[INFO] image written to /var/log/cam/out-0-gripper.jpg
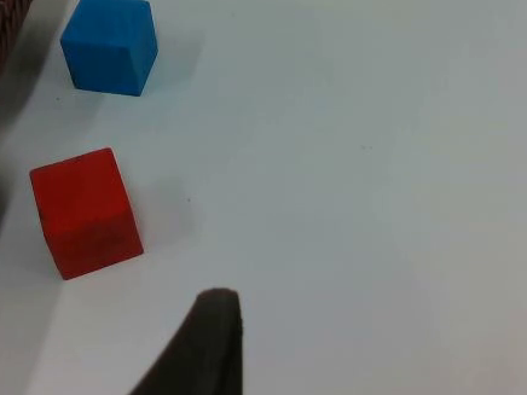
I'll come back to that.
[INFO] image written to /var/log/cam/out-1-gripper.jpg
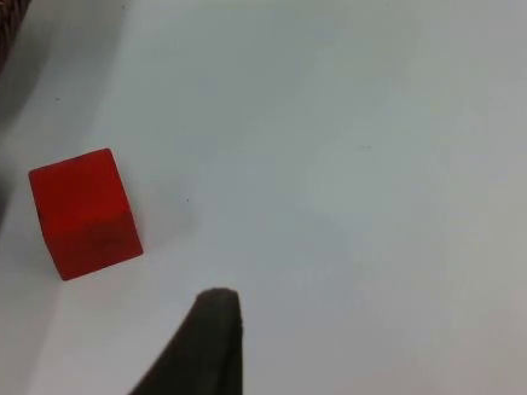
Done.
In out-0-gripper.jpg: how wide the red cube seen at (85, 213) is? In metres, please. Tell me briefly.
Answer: Somewhere near 0.047 metres.
